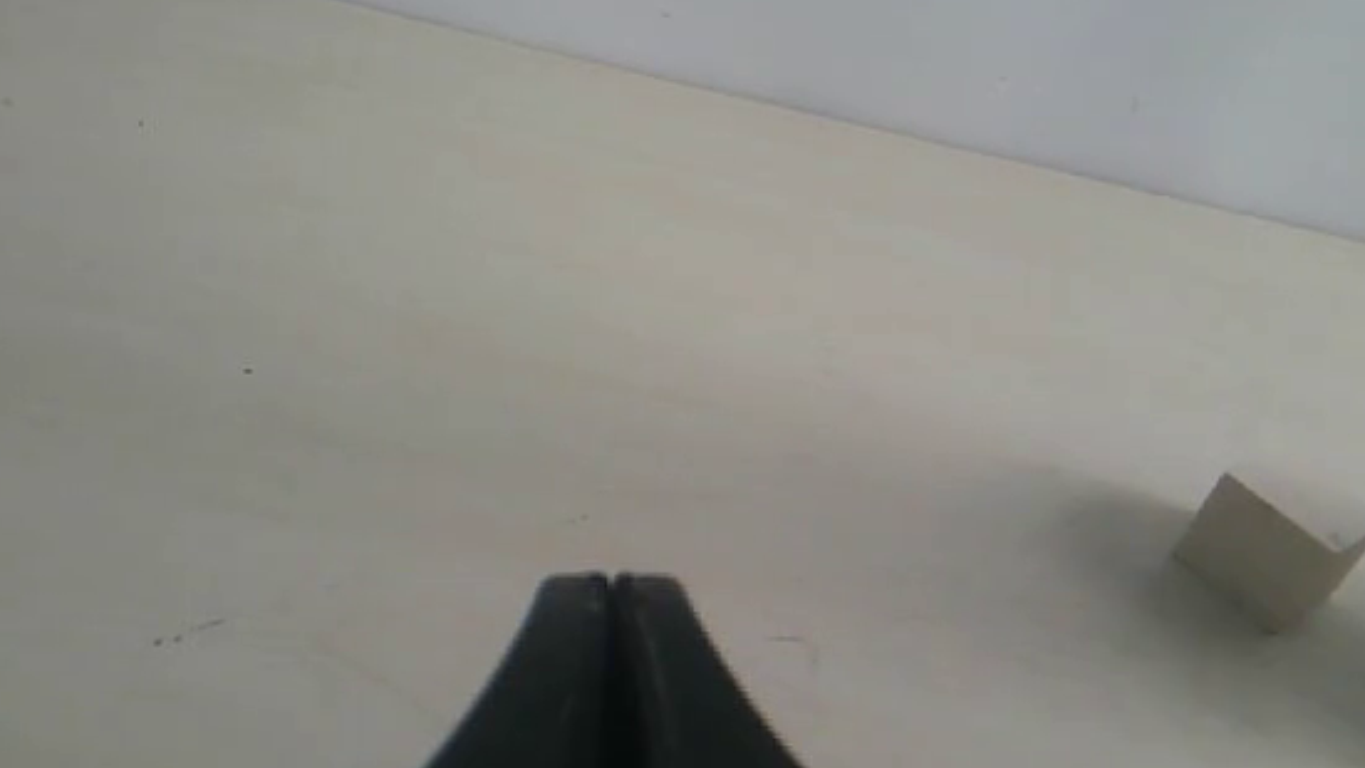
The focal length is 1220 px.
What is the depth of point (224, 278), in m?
0.455
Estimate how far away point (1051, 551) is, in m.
0.414
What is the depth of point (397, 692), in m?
0.323
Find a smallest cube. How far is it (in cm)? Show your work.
Position in the image: (1282, 546)
Endpoints: (1228, 598), (1313, 488)
Size in pixels = √((1313 - 1228)² + (598 - 488)²) = 139 px
Physical size ≈ 4.5 cm
Depth = focal length · physical size / size in pixels = 1220 · 4.5 / 139 = 39.5 cm
